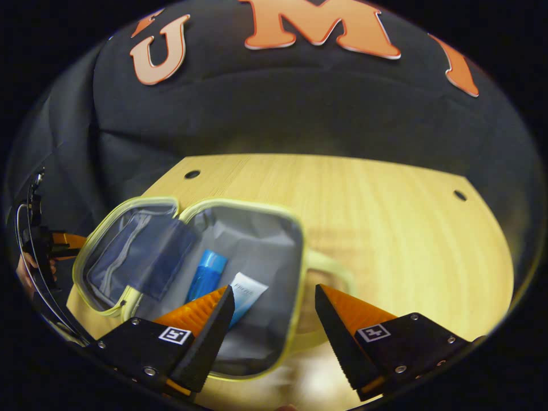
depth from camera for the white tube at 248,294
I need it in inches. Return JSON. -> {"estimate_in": 8.8}
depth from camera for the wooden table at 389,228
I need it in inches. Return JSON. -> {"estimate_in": 11.8}
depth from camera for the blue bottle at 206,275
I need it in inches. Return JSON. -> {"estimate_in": 9.0}
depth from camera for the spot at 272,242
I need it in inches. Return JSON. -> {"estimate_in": 11.7}
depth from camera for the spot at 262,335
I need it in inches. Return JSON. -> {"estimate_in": 7.0}
